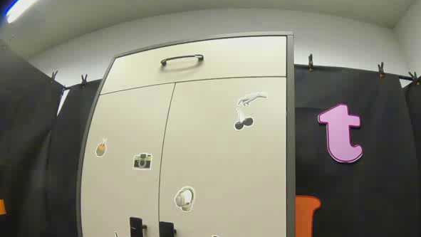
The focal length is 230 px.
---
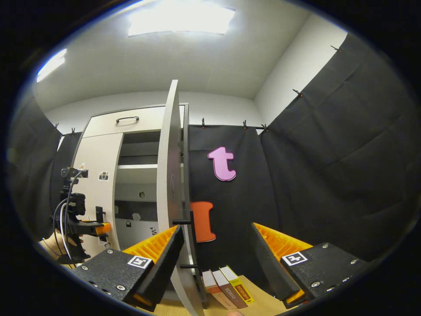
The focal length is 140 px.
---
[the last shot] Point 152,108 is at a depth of 45 centimetres.
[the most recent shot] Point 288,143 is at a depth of 103 centimetres.
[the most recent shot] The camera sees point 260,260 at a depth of 8 centimetres.
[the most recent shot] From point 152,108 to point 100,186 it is 34 centimetres.
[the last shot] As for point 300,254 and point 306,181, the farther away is point 306,181.
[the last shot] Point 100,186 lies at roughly 29 centimetres from the camera.
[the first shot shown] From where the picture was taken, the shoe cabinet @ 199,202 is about 42 centimetres away.
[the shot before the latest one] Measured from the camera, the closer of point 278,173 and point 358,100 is point 278,173.
